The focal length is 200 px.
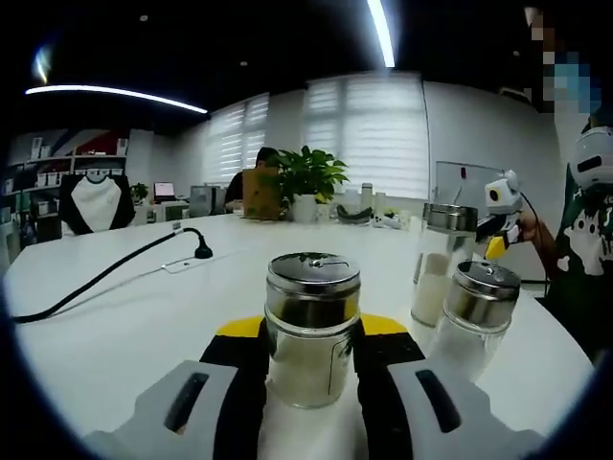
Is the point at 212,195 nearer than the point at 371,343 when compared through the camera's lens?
No

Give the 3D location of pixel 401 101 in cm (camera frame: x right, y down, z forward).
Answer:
(113.2, -161.4, 202.4)

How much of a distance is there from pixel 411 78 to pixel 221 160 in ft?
11.16

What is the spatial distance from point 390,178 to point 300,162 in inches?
67.69

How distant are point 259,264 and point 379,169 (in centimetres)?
227.4

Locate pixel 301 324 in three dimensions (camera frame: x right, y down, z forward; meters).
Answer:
(-0.005, 0.040, 0.077)

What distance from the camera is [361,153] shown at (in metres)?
2.34

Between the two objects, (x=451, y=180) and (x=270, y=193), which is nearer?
(x=270, y=193)

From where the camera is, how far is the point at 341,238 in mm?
601

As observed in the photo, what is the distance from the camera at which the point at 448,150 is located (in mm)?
1885

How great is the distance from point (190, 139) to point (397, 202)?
4461mm

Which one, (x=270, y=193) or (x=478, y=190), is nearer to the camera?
(x=270, y=193)

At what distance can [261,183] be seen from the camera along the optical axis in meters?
0.89

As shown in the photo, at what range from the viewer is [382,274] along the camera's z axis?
1.031 ft

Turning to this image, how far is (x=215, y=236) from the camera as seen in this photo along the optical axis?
1.771ft

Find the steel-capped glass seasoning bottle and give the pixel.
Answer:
(311, 331)

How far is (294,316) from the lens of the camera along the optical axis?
7.7 cm

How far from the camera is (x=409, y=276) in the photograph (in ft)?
0.99
